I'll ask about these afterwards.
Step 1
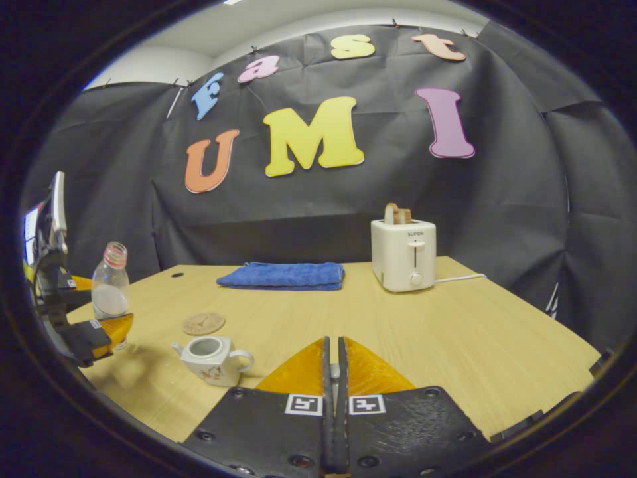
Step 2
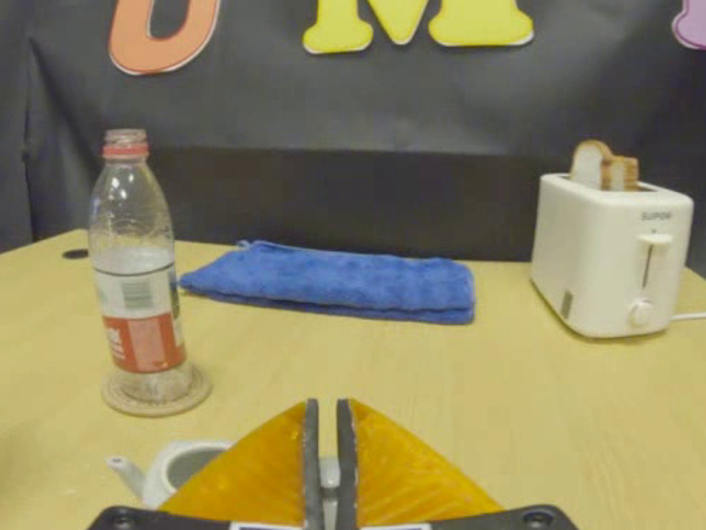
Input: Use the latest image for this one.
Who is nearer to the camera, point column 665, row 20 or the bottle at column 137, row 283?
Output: the bottle at column 137, row 283
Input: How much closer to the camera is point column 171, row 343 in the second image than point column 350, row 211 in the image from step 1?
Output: 39.8 cm
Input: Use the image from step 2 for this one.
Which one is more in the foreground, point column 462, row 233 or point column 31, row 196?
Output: point column 462, row 233
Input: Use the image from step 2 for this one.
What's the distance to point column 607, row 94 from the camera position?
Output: around 56.7 cm
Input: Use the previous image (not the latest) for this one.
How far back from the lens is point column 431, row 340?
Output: around 26.4 cm
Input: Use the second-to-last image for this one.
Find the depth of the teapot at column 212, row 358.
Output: around 17.9 cm
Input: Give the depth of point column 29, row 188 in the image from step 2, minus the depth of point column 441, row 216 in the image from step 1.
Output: 30.3 cm
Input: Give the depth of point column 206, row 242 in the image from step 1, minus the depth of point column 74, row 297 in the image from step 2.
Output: 37.3 cm
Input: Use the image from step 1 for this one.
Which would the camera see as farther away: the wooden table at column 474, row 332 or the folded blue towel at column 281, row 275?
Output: the folded blue towel
